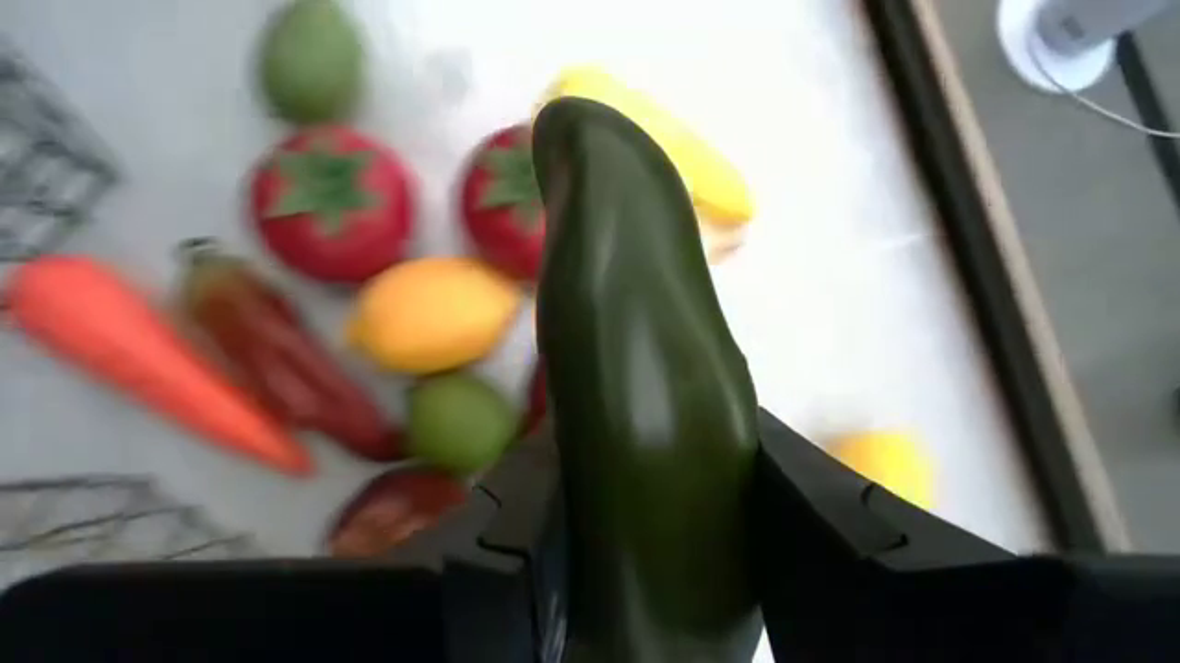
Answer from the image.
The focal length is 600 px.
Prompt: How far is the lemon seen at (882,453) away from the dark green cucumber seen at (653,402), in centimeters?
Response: Roughly 25 cm

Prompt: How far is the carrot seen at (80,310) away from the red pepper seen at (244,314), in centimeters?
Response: Roughly 6 cm

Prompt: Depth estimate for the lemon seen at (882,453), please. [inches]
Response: Roughly 11 in

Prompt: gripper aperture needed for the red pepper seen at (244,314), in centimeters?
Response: Roughly 4 cm

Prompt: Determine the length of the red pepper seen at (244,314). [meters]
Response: Roughly 0.14 m

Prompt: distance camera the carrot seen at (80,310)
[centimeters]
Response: Roughly 25 cm

